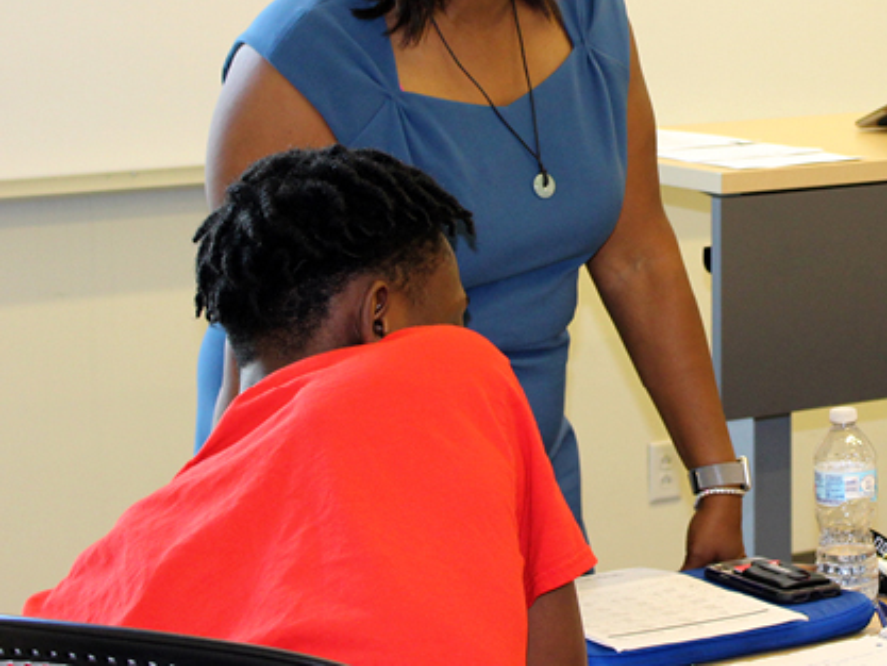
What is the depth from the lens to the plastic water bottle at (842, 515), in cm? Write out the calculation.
Edge pixels: (846, 406), (848, 590)
Real span across the line of sight ≈ 17.3 cm
Apparent span = √((848 - 846)² + (590 - 406)²) = 184 px
Focal length ≈ 3250 px
Distance from the camera = focal length × real span / apparent span = 3250 × 17.3 / 184 = 305.6 cm
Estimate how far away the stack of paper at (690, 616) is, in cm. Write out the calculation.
Edge pixels: (588, 641), (790, 609)
Real span across the line of sight ≈ 17.7 cm
Apparent span = √((790 - 588)² + (641 - 609)²) = 205 px
Distance from the camera = focal length × real span / apparent span = 3250 × 17.7 / 205 = 280.6 cm
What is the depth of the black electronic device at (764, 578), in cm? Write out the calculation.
Edge pixels: (719, 563), (833, 597)
Real span across the line of sight ≈ 10.5 cm
Apparent span = √((833 - 719)² + (597 - 563)²) = 119 px
Distance from the camera = focal length × real span / apparent span = 3250 × 10.5 / 119 = 286.8 cm
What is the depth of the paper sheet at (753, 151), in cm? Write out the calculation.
Edge pixels: (658, 132), (855, 159)
Real span across the line of sight ≈ 22.7 cm
Apparent span = √((855 - 658)² + (159 - 132)²) = 199 px
Distance from the camera = focal length × real span / apparent span = 3250 × 22.7 / 199 = 370.7 cm
